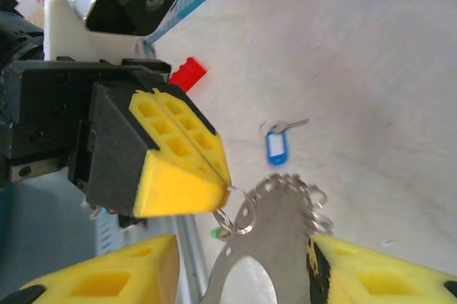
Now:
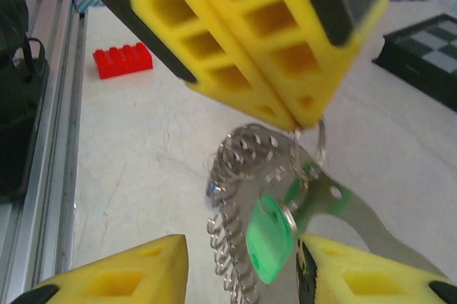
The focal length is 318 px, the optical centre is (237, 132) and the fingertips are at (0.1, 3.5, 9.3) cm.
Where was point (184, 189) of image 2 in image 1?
[251, 160]
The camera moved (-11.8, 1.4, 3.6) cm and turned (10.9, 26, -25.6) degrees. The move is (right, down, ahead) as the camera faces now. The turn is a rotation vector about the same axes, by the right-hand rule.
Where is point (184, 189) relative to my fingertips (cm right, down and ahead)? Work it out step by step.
Same point in image 1: (251, 160)
Lens distortion: small
With the camera's turn undone = (251, 160) rotated by (-10.9, -26, 25.6) degrees = (70, 196)
Shift in x = 70 - 184 = -114 px
Pixels from centre = 70 - 237 = -167 px
Depth = (focal length * move right - pixels from centre * move ahead) / shift = (318 * (-11.8) - (-167) * 3.6) / (-114) = (-3752.4 - (-601.2)) / (-114) = -3151.2 / (-114) = 27.6 cm
Right of the camera = (x - centre x) * depth / focal length = (184 - 237) * 27.6 / 318 = -4.6 cm
Down from the camera = (y - centre y) * depth / focal length = (189 - 132) * 27.6 / 318 = 4.9 cm
From the fingertips = (right, down, depth) - fingertips = (-4.6, 4.9, 27.6) - (0.1, 3.5, 9.3) = (-4.7, 1.4, 18.3) cm
Between the fingers? no
